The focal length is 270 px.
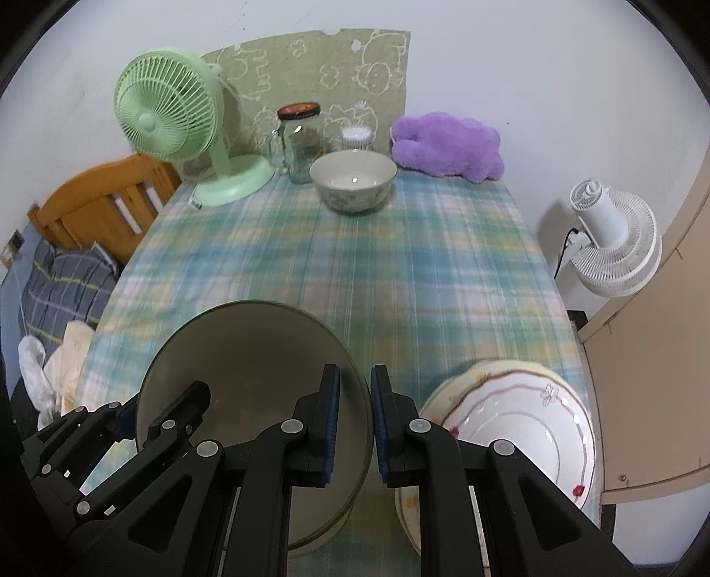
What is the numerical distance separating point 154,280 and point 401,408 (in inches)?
16.44

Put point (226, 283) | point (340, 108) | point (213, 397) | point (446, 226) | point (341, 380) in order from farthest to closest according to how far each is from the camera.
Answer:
1. point (340, 108)
2. point (446, 226)
3. point (226, 283)
4. point (213, 397)
5. point (341, 380)

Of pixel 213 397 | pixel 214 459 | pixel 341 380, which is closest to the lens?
pixel 214 459

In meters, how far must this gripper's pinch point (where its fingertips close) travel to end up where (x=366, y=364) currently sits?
0.144

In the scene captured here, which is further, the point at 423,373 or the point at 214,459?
the point at 423,373

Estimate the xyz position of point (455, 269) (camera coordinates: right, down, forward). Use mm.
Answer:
(134, -45, 336)

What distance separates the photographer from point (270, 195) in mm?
437

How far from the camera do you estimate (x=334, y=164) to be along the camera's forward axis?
0.385 metres

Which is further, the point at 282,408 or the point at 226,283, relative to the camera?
the point at 226,283

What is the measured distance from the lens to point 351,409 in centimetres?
11.4

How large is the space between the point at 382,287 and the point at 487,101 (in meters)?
0.457

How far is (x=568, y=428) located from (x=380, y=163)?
0.420 metres

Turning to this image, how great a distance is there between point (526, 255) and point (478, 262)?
0.093m

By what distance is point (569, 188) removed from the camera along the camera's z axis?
1.669ft

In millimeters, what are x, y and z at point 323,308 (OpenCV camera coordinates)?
(-32, 5, 309)

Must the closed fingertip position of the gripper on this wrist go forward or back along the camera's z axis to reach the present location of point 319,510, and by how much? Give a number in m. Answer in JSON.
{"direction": "back", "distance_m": 0.033}

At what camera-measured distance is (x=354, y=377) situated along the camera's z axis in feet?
0.380

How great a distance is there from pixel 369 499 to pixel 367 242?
30.5cm

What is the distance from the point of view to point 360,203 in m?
0.349

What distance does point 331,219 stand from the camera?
1.293ft

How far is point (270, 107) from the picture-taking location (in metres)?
0.431

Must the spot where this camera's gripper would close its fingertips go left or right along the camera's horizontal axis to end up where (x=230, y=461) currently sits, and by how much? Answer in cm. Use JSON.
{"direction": "left", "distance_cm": 3.8}

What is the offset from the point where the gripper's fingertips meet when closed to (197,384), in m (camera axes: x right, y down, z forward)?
(-0.090, 0.010, 0.006)

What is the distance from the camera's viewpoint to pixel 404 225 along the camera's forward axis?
1.251 feet

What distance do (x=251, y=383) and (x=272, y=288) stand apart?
0.186 meters

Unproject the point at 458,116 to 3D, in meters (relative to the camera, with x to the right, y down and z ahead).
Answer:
(0.215, -0.379, 0.429)

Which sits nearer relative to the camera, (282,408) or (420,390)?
(282,408)
